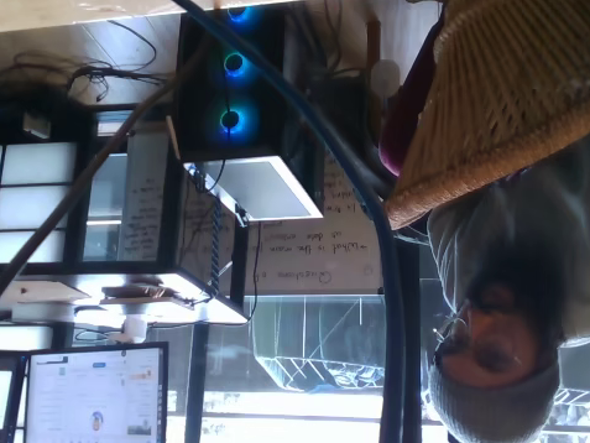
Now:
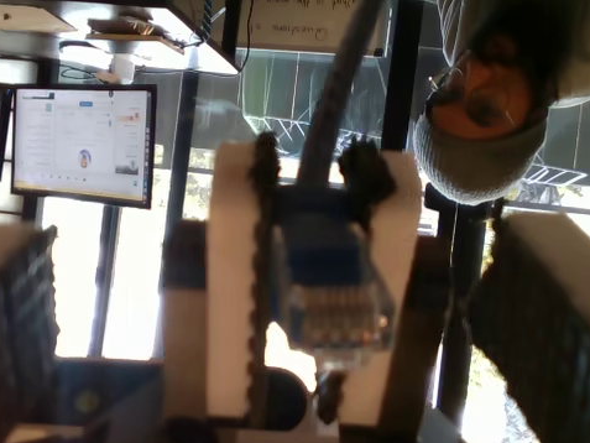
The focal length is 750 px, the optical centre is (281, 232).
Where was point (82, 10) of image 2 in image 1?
[96, 280]
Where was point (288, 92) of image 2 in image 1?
[298, 331]
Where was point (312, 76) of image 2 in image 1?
[320, 315]
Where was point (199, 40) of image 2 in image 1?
[208, 296]
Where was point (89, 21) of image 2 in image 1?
[103, 289]
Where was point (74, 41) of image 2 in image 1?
[88, 306]
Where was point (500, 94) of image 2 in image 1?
[506, 341]
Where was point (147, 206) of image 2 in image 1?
out of view
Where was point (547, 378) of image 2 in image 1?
on the gripper
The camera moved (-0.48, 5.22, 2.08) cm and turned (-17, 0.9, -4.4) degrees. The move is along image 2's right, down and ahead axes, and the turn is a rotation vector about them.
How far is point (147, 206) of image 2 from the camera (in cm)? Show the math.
Match in image 1: out of view, so can't triangulate
Depth by eye: about 198.7 cm
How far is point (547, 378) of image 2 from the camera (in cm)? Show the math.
Match in image 1: it moves with the camera, so can't triangulate
Depth by eye: about 9.8 cm
